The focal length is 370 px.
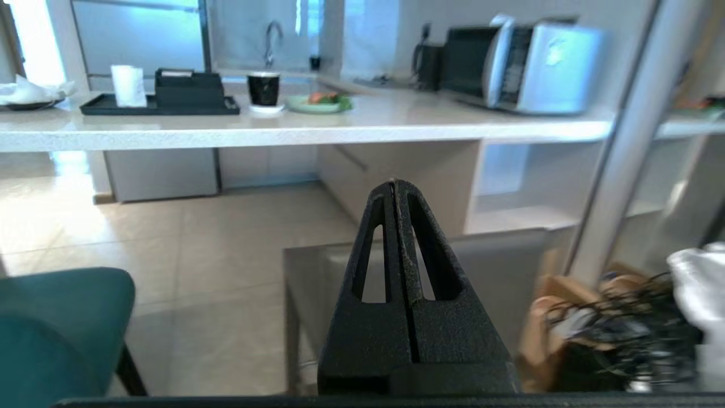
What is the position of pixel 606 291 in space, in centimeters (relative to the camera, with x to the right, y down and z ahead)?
(89.3, 31.5, 133.4)

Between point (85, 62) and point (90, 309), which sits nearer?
point (90, 309)

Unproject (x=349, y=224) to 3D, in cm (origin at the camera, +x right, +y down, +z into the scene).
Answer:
(-9.2, 11.7, 227.1)

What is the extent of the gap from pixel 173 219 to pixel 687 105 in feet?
8.300

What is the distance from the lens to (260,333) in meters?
1.400

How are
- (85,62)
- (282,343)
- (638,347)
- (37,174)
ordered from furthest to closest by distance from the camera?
(37,174), (85,62), (282,343), (638,347)

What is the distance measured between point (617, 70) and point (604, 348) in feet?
3.078

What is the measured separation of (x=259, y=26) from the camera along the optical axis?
9.233ft

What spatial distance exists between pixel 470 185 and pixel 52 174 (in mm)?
3023

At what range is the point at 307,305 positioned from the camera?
70.2cm

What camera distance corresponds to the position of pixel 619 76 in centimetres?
127.1

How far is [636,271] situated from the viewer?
1.596 m

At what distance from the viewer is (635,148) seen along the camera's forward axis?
1239mm

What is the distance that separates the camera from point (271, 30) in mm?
2828

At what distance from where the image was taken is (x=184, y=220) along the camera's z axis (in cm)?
219.5

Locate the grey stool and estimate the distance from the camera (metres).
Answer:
(498, 272), 0.561 metres

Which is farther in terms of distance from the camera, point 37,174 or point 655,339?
point 37,174

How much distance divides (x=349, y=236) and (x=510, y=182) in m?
0.932
